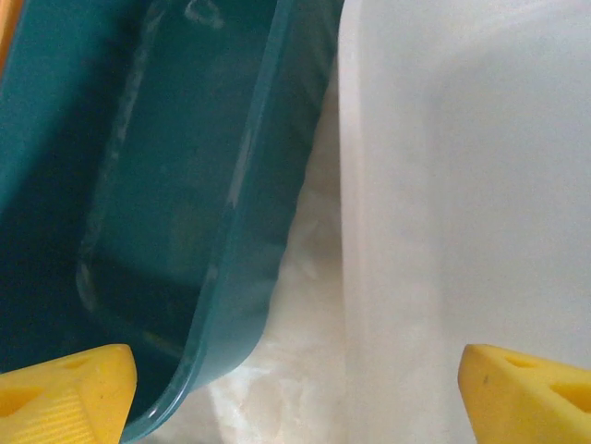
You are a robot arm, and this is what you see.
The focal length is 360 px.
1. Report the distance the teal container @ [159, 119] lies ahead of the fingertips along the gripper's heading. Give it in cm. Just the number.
15.9
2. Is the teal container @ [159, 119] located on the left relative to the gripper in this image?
yes
